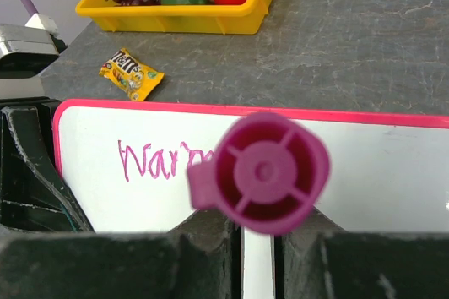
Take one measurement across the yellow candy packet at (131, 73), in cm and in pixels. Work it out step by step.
Real span ~ 5.2 cm
Edge pixels: (120, 88), (140, 63)
Span in pixels = sqrt((140 - 120)**2 + (88 - 63)**2) = 32 px
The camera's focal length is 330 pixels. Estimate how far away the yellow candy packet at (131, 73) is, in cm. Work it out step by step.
Distance = focal length * real span / span in pixels = 330 * 5.2 / 32 = 53.6 cm
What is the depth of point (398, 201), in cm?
17.3
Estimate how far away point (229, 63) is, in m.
0.497
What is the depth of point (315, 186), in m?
0.062
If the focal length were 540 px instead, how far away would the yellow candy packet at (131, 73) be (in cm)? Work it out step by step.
Distance = focal length * real span / span in pixels = 540 * 5.2 / 32 = 87.8 cm
